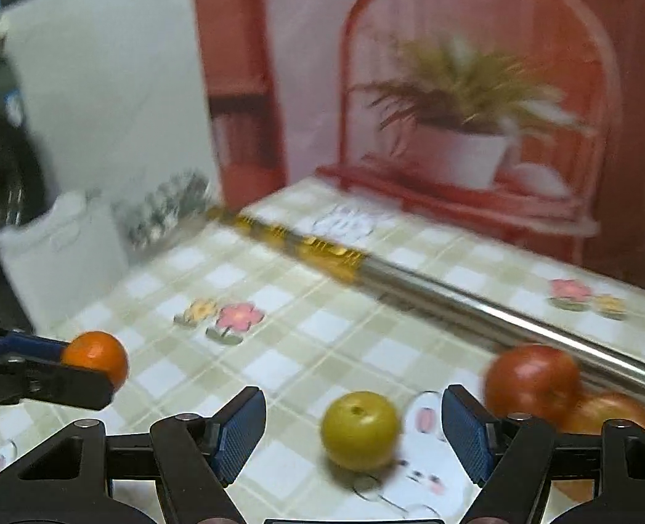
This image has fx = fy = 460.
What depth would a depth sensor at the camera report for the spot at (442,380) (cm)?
30.9 cm

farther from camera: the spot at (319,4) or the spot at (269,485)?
The spot at (319,4)

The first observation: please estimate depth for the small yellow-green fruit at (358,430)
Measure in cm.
23.9 cm

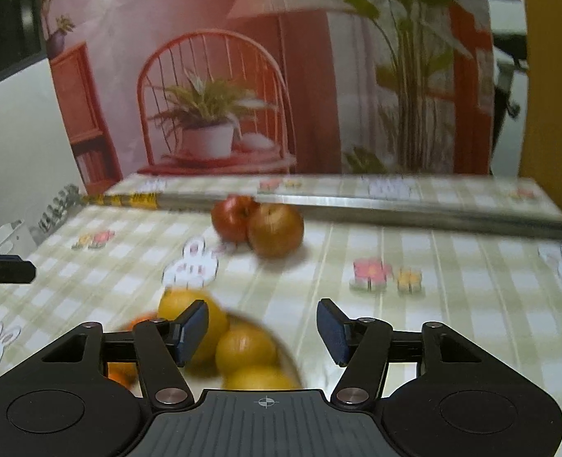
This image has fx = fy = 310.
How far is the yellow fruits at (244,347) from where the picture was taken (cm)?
19.8 cm

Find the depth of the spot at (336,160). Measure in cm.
73.5 cm

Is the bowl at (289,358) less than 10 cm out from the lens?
No

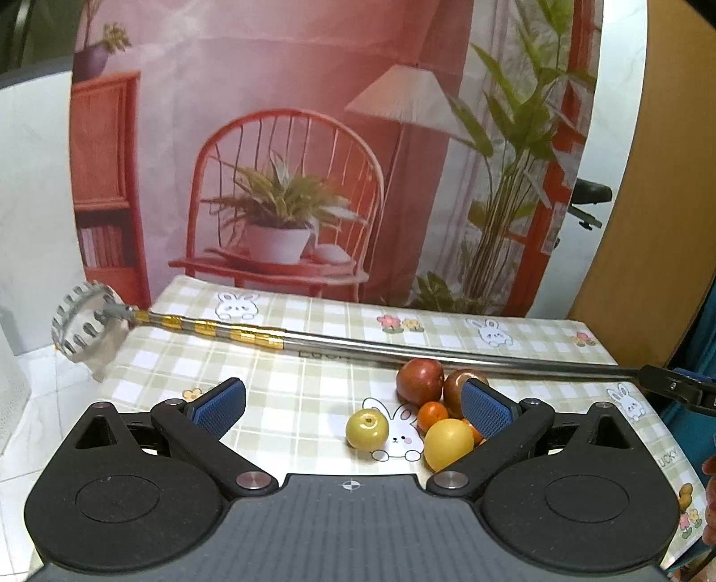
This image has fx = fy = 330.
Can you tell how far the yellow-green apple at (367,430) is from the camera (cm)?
31.8 cm

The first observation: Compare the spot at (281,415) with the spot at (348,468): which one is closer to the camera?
The spot at (348,468)

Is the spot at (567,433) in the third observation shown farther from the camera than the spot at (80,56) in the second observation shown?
No

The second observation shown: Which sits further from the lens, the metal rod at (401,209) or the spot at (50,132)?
The spot at (50,132)

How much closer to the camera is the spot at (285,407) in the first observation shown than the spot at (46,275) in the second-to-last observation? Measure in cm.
7.0 cm

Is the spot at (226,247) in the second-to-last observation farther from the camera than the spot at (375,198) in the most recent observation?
No

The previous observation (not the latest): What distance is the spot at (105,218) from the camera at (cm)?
50.5 cm

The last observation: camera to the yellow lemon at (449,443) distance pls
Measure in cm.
31.1 cm

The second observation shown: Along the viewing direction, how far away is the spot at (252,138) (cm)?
74.3 cm

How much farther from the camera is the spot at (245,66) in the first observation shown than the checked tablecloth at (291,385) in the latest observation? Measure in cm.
38.4 cm

